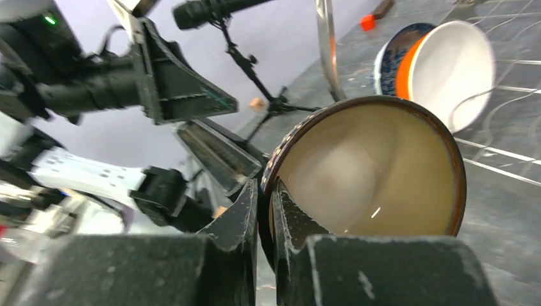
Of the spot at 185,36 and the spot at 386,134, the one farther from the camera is the spot at 185,36.
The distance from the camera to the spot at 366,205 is 18 centimetres.
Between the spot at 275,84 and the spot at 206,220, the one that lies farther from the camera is the spot at 275,84.
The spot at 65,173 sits 46 centimetres from the camera.
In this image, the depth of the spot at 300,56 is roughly 79 centimetres.
